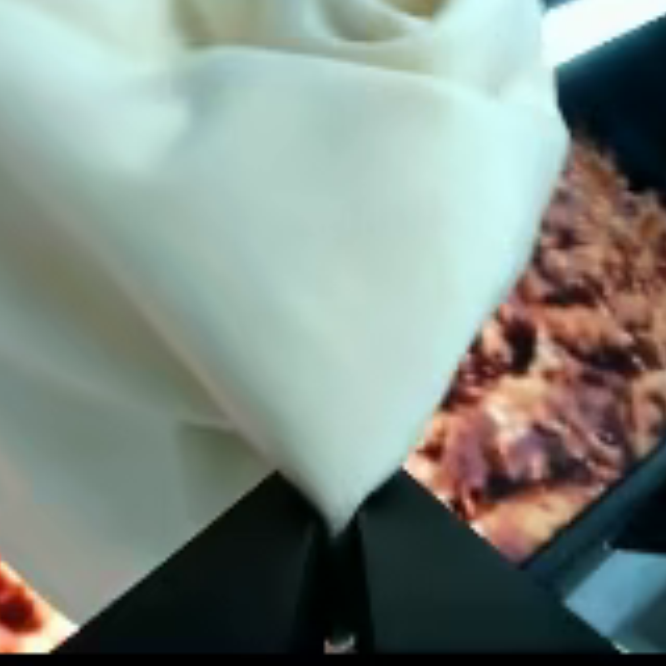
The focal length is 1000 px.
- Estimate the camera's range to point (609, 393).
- 668 millimetres
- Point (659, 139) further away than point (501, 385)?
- Yes
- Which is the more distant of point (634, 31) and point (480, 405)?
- Point (634, 31)
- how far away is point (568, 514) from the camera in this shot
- 634 millimetres
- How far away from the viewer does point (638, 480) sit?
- 666 millimetres
